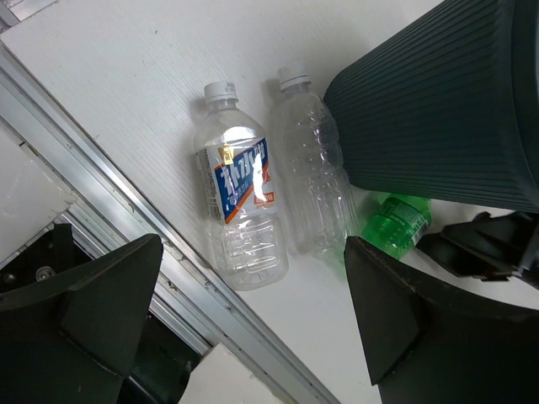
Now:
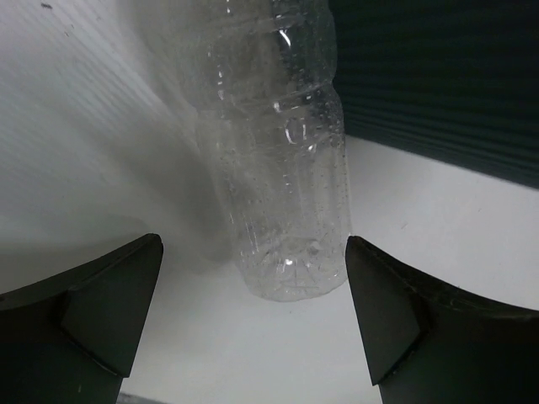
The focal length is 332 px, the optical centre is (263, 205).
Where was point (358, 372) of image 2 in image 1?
hidden
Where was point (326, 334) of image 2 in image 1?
[344, 307]
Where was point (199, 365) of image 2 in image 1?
[269, 292]
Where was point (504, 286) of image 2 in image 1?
hidden
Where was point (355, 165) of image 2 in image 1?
[360, 200]
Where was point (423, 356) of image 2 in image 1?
on the gripper
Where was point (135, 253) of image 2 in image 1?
on the gripper
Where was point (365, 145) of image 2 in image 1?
[365, 190]
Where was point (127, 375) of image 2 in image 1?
on the gripper
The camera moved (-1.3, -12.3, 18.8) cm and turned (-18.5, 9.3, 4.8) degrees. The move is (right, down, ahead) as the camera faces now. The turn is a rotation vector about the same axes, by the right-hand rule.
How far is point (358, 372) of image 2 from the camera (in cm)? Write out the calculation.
In image 1: hidden, so can't triangulate
Estimated depth ~ 31.6 cm
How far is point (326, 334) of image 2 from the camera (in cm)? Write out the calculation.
In image 1: (344, 307)
Lens distortion: small
Without the rotation = (344, 307) rotated by (18.5, -9.3, -4.8) degrees = (289, 191)
Parallax in y = 191 - 334 = -143 px
Pixels from centre = 191 - 205 = -14 px
Depth = (focal length * move down - pixels from centre * move ahead) / parallax = (332 * (-12.3) - (-14) * 18.8) / (-143) = (-4083.6 - (-263.2)) / (-143) = -3820.4 / (-143) = 26.7 cm
